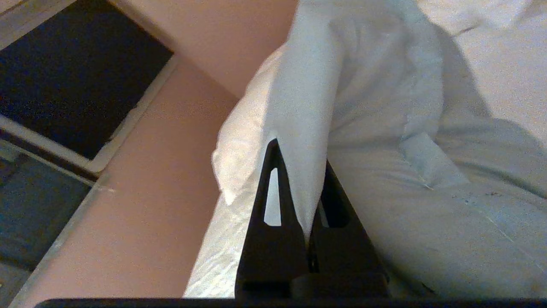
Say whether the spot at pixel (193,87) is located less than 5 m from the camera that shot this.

Yes.

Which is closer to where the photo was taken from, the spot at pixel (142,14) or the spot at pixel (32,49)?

The spot at pixel (32,49).

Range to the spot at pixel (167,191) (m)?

Approximately 2.03 m.

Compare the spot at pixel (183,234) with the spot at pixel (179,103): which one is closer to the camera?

The spot at pixel (183,234).

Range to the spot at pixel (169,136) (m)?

Approximately 2.17 m.

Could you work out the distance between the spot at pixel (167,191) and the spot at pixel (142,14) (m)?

Approximately 1.48 m.

